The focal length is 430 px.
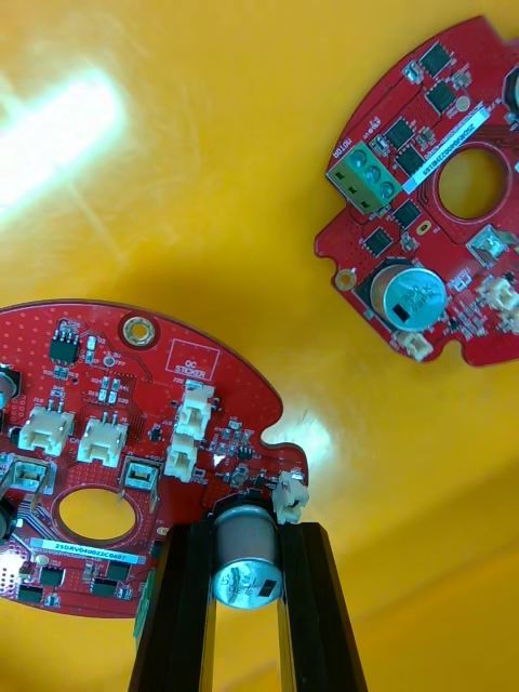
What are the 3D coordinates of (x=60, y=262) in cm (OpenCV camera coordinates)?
(-5.3, -2.1, 11.9)

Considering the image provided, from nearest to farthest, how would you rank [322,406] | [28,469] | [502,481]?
[28,469], [322,406], [502,481]

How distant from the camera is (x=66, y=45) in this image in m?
0.101

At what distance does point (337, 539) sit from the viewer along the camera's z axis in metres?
0.168

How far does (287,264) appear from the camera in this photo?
126 mm

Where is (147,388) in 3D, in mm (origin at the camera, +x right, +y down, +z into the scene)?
(-23, 12, 98)

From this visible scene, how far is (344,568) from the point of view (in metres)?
0.174

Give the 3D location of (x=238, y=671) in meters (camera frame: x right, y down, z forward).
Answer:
(-0.005, 0.152, 0.189)

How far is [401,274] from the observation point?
105 millimetres

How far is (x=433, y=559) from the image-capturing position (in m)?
0.177

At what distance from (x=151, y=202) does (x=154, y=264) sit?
0.017 m

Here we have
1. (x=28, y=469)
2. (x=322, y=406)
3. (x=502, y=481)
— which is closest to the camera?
(x=28, y=469)

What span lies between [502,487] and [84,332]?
16.6 centimetres

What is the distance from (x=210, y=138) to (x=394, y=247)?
5.8 centimetres

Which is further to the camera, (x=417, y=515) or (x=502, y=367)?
(x=417, y=515)

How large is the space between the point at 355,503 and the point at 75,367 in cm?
11.9

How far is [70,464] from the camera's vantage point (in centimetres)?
10.3

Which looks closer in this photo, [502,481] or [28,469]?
[28,469]

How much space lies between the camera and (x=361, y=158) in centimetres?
10.2

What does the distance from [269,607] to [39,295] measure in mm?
154

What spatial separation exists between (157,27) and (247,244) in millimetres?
57

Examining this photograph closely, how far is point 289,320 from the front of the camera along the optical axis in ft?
0.433

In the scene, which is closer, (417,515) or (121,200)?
(121,200)
